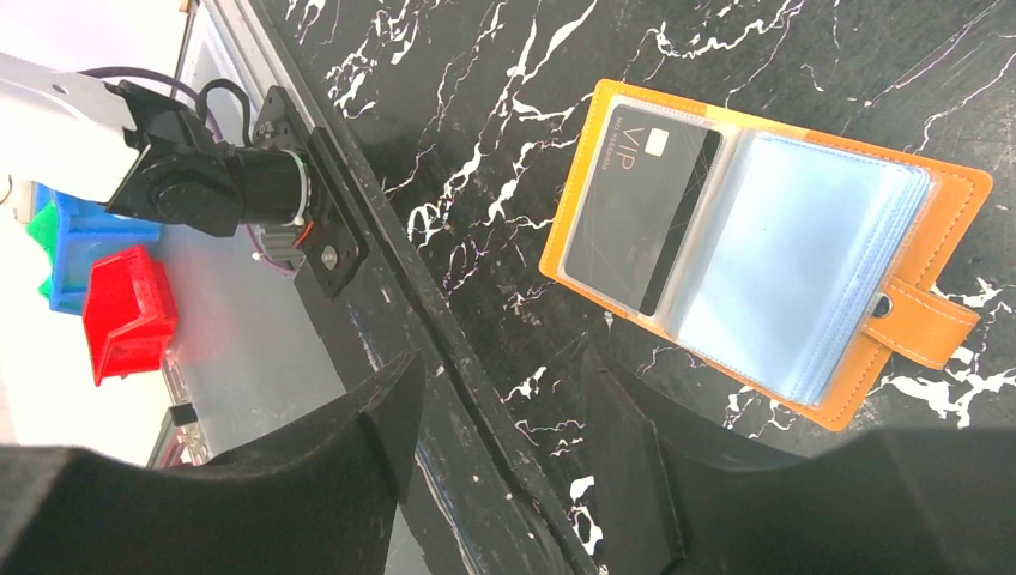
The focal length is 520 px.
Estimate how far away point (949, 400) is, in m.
0.181
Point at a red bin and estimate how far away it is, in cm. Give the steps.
Location: (128, 316)
Opposite edges: (111, 257), (142, 370)
Apparent span = sqrt((142 - 111)**2 + (370 - 257)**2) = 117 px
Physical span ~ 17.2 cm
Depth = focal length * physical span / apparent span = 520 * 17.2 / 117 = 76.4 cm
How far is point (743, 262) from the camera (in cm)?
20.8
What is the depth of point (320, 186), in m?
0.428
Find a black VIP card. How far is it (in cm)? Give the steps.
Location: (658, 150)
Opposite edges: (601, 293), (669, 118)
Apparent span = sqrt((669 - 601)**2 + (293 - 118)**2) = 188 px
Physical span ~ 8.6 cm
Depth = focal length * physical span / apparent span = 520 * 8.6 / 188 = 23.8 cm
